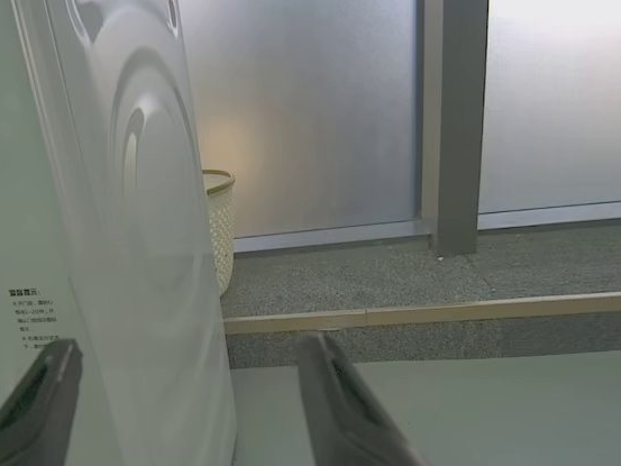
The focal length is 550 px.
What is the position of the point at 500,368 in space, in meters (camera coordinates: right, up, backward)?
(0.343, -0.253, -1.109)

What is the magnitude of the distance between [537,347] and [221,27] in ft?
3.060

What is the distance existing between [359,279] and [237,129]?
462 millimetres

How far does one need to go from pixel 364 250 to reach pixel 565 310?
44.0 cm

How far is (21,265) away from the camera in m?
0.337

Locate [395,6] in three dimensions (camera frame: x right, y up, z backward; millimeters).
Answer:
(173, 486, -1288)

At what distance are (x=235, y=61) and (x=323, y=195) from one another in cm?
38.7

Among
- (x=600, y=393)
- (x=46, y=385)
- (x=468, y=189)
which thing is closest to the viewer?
(x=46, y=385)

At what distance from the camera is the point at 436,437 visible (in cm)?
92.5

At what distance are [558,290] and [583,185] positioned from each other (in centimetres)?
38.0

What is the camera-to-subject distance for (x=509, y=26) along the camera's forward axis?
128.0cm

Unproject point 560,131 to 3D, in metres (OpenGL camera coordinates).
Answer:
(0.531, 0.218, -1.362)

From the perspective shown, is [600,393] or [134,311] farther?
[600,393]

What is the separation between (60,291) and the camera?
1.127 feet

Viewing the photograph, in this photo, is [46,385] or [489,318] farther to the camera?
[489,318]

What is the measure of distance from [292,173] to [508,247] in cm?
51.1

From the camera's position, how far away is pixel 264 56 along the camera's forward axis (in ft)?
4.275

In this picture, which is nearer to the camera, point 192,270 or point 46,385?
point 46,385

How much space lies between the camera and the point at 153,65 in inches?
21.41

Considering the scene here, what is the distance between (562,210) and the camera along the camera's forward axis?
1411mm

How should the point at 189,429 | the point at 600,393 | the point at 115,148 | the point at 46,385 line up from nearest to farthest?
the point at 46,385 → the point at 115,148 → the point at 189,429 → the point at 600,393

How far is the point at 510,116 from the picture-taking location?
1346 mm

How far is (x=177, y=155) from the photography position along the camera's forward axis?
0.626m
